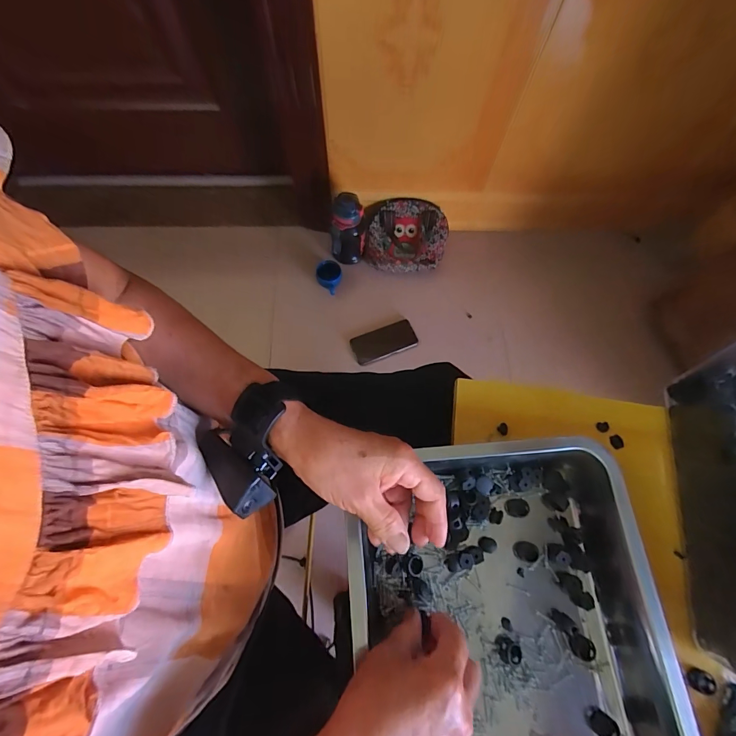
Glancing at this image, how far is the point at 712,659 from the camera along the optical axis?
0.321m

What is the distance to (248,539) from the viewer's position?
32.4cm

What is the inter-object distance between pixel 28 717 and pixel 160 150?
1210mm

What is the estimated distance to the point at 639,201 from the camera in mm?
958

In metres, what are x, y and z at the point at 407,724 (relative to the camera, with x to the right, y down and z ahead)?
(0.024, 0.214, 0.227)

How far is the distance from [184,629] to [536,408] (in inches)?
14.02

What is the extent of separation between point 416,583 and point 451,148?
888 mm

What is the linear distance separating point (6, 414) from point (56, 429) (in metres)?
0.021

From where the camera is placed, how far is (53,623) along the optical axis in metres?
0.188

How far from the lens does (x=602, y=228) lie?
1.020 meters

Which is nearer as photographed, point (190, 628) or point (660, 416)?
point (190, 628)

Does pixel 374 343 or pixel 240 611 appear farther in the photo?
pixel 374 343

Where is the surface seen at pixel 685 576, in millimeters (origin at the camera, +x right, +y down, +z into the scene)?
(291, 191, 347)

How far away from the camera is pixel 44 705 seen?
0.177 m

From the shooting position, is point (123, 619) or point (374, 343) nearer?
point (123, 619)

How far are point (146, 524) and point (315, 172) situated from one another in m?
1.056

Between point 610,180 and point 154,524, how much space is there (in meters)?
1.169

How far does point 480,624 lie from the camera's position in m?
0.332

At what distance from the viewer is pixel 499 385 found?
1.314 feet

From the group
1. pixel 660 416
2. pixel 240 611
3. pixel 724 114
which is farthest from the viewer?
pixel 724 114

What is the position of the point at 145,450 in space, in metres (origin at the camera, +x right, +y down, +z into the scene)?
(-0.135, 0.050, 0.229)

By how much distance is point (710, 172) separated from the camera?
86.6 cm

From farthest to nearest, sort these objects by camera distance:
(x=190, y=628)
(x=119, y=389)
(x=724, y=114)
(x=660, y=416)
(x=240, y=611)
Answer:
(x=724, y=114) → (x=660, y=416) → (x=240, y=611) → (x=190, y=628) → (x=119, y=389)
